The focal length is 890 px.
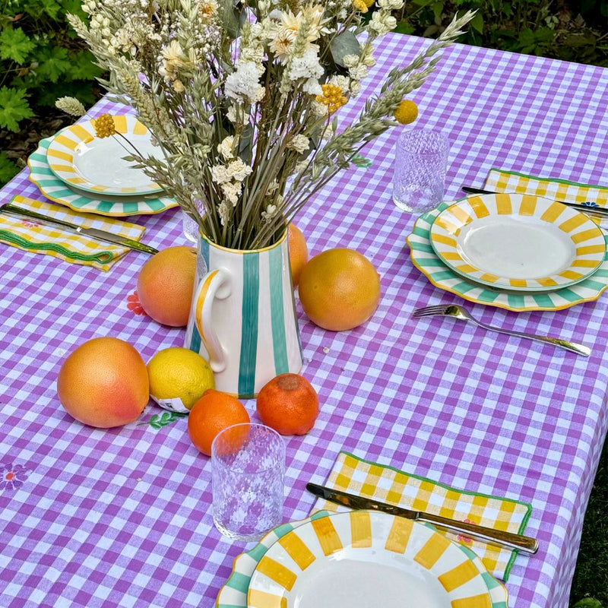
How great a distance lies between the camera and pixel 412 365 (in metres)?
1.38

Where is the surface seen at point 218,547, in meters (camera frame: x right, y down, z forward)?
(-0.10, 0.30, 1.09)

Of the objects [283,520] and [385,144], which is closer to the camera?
[283,520]

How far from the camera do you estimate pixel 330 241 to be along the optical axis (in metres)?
1.62

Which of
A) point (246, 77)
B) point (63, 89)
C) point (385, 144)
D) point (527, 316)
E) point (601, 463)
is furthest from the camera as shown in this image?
point (63, 89)

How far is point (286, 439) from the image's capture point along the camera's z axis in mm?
1245

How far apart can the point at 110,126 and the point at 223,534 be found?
20.5 inches

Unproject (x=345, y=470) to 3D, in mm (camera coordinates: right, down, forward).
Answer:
(55, 222, 1195)

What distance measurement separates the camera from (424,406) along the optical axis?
131 centimetres

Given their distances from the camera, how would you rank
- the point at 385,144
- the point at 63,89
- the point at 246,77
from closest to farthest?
the point at 246,77, the point at 385,144, the point at 63,89

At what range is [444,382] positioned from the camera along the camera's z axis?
53.1 inches

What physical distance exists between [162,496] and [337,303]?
41cm

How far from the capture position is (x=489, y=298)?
145 cm

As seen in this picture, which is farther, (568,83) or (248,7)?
(568,83)

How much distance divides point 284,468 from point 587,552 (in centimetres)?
125

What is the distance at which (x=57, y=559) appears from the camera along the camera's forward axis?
3.51 feet

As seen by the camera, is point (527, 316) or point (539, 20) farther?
point (539, 20)

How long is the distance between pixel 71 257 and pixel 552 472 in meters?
0.87

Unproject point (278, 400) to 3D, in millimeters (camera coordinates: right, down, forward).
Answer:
(-34, 130, 1209)

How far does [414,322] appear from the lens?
1.46 m

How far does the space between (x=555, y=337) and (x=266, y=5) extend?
0.74m

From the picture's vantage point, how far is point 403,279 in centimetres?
155

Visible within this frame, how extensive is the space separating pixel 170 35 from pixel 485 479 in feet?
2.27
